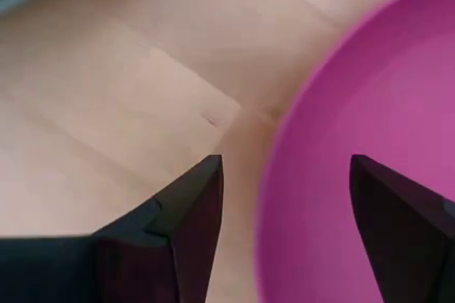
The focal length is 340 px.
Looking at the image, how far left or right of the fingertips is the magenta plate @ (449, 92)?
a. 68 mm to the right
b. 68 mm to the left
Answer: a
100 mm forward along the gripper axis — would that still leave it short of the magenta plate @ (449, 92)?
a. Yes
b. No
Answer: b
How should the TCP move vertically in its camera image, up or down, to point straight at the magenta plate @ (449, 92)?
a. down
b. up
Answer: b
